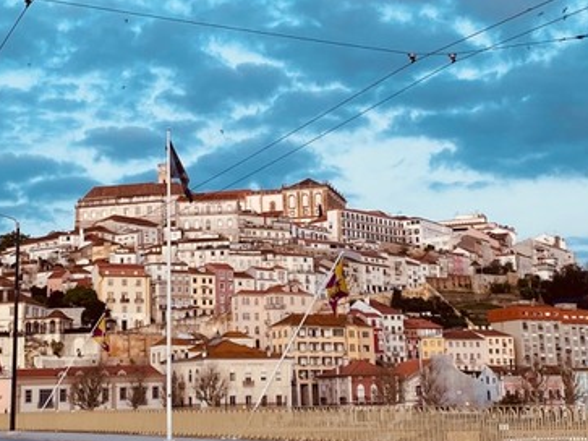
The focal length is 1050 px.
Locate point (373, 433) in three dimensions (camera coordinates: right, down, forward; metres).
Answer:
(2.43, 6.56, 32.79)

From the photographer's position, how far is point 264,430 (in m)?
38.6

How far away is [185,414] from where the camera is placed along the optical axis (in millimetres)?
44480

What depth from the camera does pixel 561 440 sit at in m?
25.8

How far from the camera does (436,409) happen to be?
31.5 meters

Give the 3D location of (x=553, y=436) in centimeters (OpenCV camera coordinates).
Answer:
(632, 528, 2615)

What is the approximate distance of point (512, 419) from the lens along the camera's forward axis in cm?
2764

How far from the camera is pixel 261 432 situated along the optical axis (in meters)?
38.8

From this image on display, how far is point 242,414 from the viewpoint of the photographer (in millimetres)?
39835

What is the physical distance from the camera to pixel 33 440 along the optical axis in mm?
45597

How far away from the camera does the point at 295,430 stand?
3688cm
